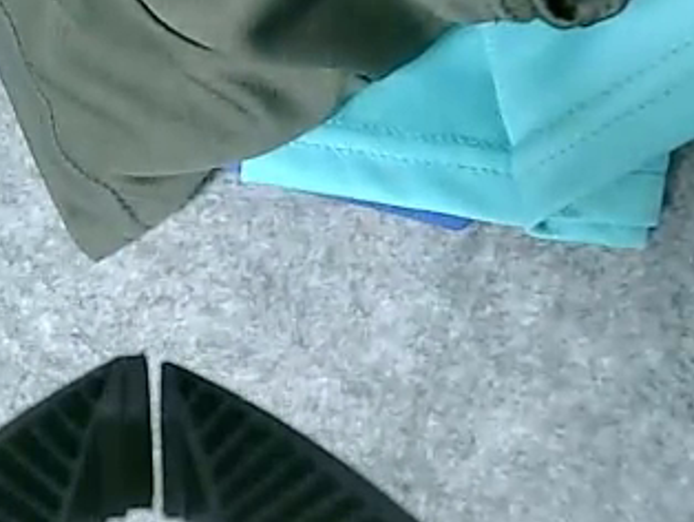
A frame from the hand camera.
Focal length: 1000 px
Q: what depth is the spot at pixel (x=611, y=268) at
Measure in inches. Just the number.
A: 9.5
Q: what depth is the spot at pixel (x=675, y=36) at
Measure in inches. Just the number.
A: 7.8
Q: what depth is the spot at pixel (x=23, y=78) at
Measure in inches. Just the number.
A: 9.6
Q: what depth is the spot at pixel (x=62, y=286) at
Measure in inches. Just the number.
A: 10.3
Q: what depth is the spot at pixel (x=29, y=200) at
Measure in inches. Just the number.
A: 10.3
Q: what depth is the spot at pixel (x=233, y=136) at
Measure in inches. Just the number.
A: 8.7
